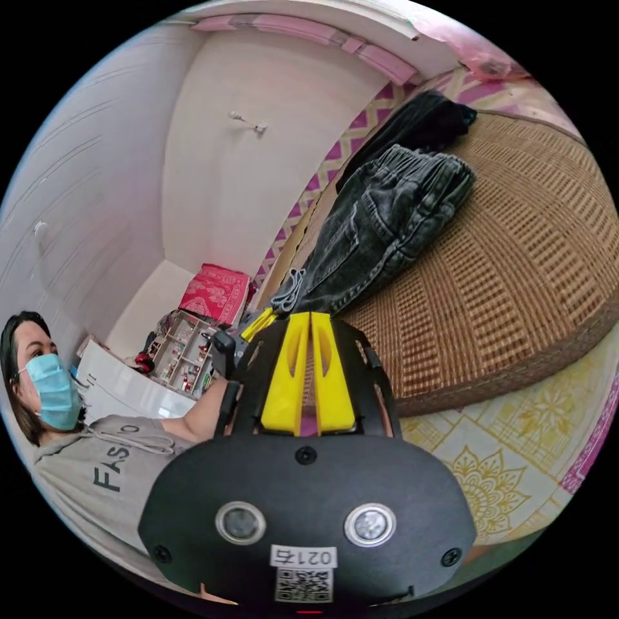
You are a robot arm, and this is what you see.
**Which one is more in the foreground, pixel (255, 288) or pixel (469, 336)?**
pixel (469, 336)

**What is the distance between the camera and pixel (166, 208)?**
1.94 m

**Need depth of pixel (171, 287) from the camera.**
2.70 m

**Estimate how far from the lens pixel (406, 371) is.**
0.16 m

